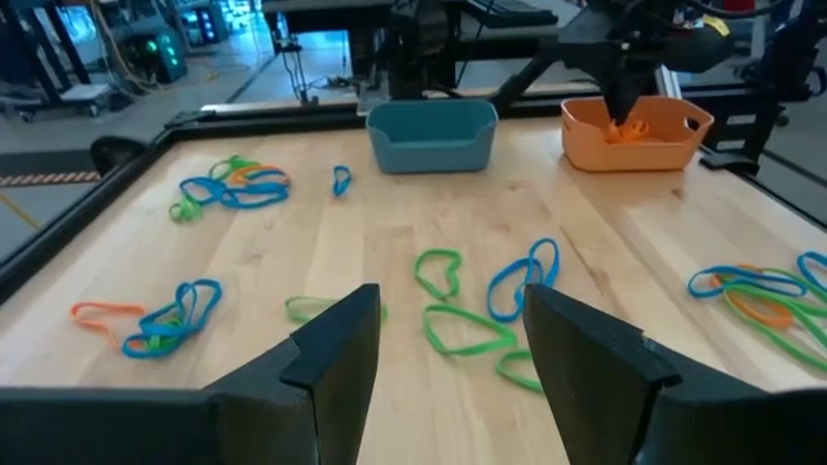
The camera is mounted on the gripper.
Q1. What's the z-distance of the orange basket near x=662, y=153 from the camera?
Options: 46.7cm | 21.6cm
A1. 46.7cm

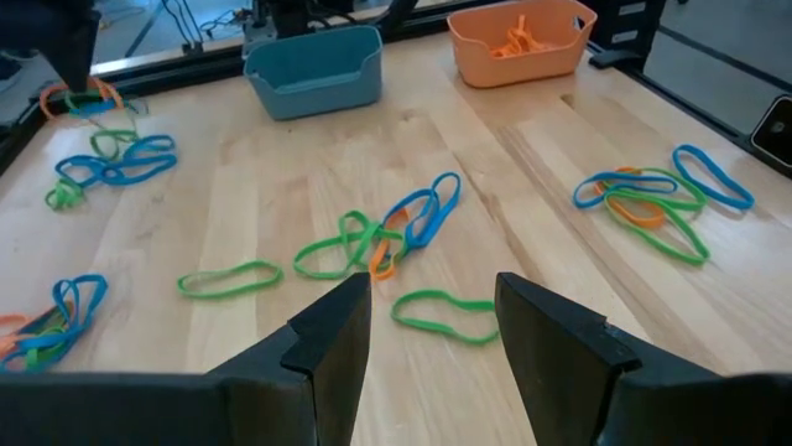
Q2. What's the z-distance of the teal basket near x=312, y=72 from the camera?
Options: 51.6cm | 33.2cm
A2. 51.6cm

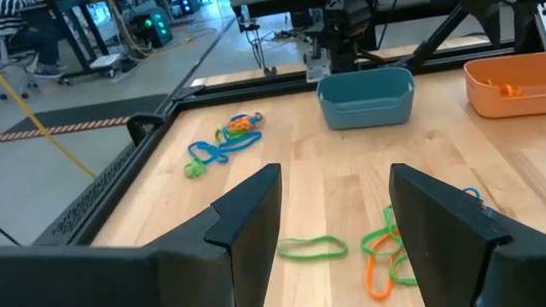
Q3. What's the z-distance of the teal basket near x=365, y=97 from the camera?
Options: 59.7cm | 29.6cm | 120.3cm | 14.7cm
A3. 59.7cm

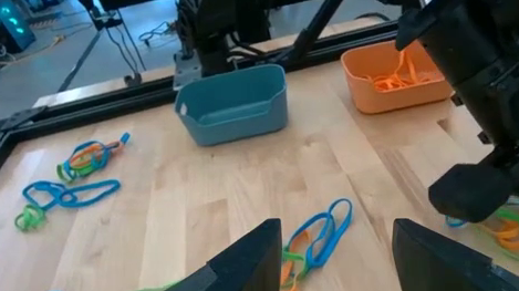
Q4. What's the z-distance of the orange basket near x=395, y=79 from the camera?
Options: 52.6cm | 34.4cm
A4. 52.6cm

